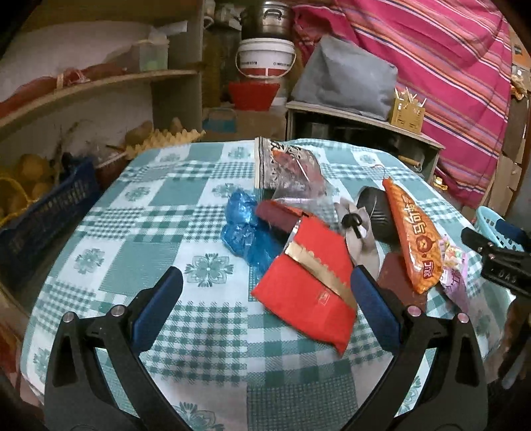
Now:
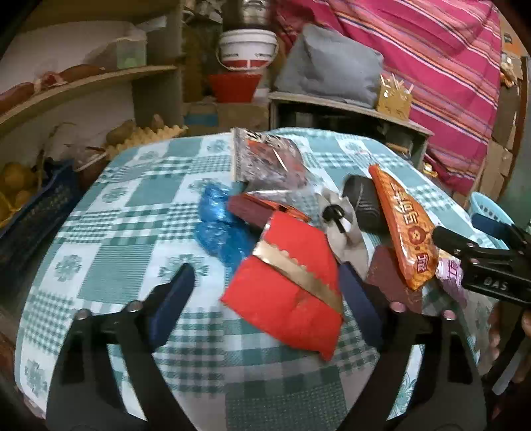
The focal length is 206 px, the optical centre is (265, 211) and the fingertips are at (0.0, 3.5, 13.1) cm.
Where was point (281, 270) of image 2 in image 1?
[308, 268]
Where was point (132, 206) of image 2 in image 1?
[156, 205]
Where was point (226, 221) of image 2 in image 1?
[252, 224]
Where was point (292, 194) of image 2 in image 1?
[313, 202]
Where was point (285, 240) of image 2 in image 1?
[311, 242]
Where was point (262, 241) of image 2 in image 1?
[292, 242]
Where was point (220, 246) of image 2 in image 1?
[247, 246]
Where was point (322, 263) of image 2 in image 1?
[341, 264]
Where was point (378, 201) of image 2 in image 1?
[390, 211]
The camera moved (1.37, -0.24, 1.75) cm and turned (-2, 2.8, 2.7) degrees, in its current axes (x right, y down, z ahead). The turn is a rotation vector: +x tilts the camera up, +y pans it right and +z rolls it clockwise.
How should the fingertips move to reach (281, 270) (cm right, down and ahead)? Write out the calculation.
In image 1: (308, 268)
Lens distortion: small
With the camera's turn undone = (308, 268) rotated by (2, -2.8, -2.7) degrees = (300, 258)
Disparity in x = 300 − 281 = 19 px
Pixels from centre = 300 − 265 = 35 px
Depth = (focal length × move right − pixels from centre × move ahead) ÷ disparity = (206 × 1.37 − 35 × 1.75) ÷ 19 = (282.22 − 61.25) ÷ 19 = 220.97 ÷ 19 = 11.6 cm
Right of the camera ≈ 1.0 cm
Down from the camera ≈ 3.5 cm
From the fingertips = (right, down, depth) − fingertips = (1.0, 3.5, 11.6) − (0.0, 3.5, 13.1) = (1.0, 0.0, -1.5) cm
Would closing now pinch that exact spot? yes
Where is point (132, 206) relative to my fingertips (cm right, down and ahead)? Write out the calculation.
In image 1: (156, 205)
Lens distortion: too large to triangulate
Depth ≈ 24.6 cm
Right of the camera ≈ -18.7 cm
Down from the camera ≈ -0.7 cm
From the fingertips = (right, down, depth) − fingertips = (-18.7, -0.7, 24.6) − (0.0, 3.5, 13.1) = (-18.7, -4.2, 11.5) cm
Would closing now pinch that exact spot? no
